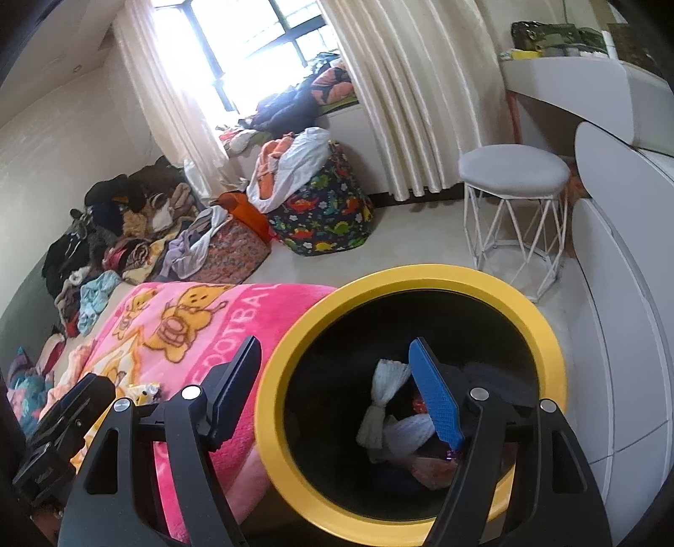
From the camera's viewpoint, the farther of pixel (303, 403) and pixel (345, 103) is pixel (345, 103).
Out of pixel (400, 161) and pixel (227, 310), closest to the camera is pixel (227, 310).
From where the picture was taken, pixel (449, 166) is about 1.108 m away.
In the real scene, pixel (449, 166) and pixel (397, 476) are separated by 1.262 m, point to point.
From where the picture was taken, pixel (397, 476) is about 0.290 m away.
Pixel (395, 245) appears at a camera distance of 1.222 m.
